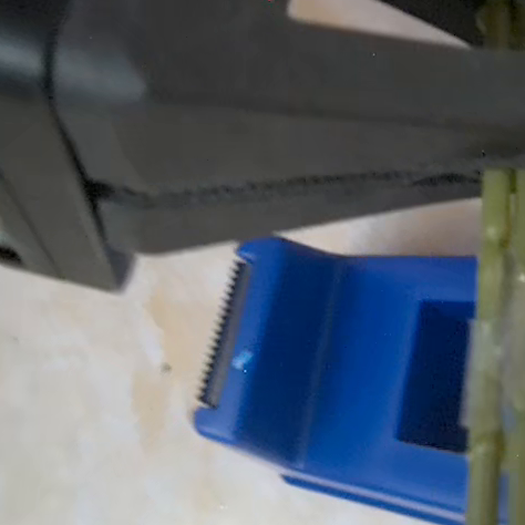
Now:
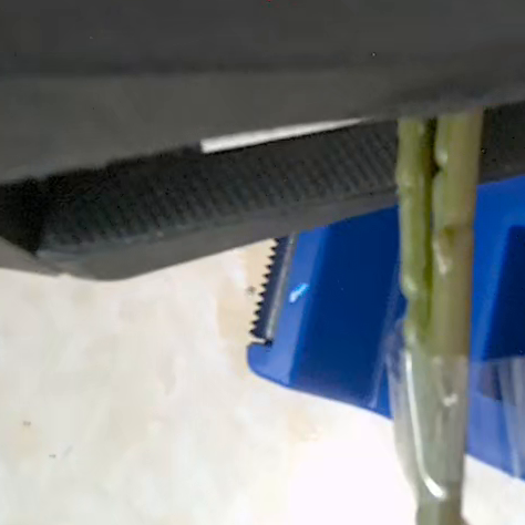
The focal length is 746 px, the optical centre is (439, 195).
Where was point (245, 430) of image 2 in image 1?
[149, 502]
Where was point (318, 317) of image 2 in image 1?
[258, 382]
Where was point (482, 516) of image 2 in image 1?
out of view
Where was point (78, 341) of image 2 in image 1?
out of view
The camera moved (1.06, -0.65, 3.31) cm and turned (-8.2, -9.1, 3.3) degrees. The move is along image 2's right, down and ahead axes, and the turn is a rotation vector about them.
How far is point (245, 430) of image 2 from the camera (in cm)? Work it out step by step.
Same point in image 1: (149, 502)
Lens distortion: small, but non-square pixels can throw off triangulation
Estimated depth ~ 22.3 cm
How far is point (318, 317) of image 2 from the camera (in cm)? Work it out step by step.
Same point in image 1: (258, 382)
Lens distortion: small, but non-square pixels can throw off triangulation
Estimated depth ~ 14.4 cm
